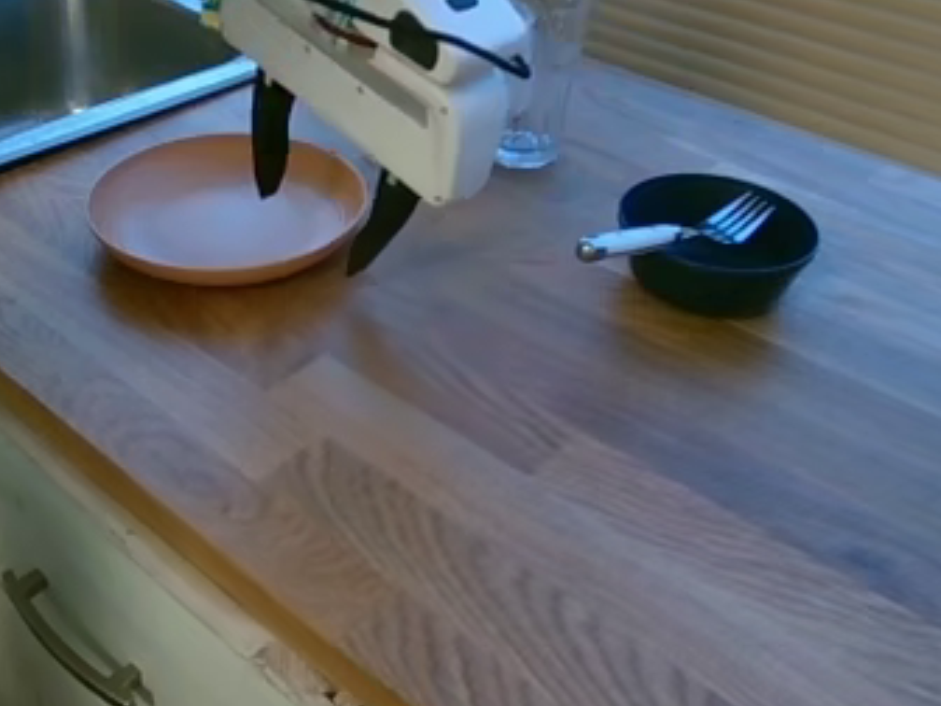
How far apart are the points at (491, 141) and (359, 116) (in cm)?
7.9
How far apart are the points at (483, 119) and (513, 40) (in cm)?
4.3
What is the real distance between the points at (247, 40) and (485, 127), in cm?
17.2
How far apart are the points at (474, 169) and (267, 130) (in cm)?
16.2
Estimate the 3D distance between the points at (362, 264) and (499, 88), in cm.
15.6
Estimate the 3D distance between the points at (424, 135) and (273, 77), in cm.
12.8
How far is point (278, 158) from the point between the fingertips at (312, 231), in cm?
5.2
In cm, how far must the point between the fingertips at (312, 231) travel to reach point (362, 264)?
5.3
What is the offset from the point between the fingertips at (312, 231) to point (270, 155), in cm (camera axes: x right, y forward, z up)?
-2.7, -1.4, 4.8
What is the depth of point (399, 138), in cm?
60.4
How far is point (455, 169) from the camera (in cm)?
57.9
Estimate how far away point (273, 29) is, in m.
0.648
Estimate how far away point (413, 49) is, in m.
0.554
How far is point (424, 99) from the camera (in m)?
0.585
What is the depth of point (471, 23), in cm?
55.4
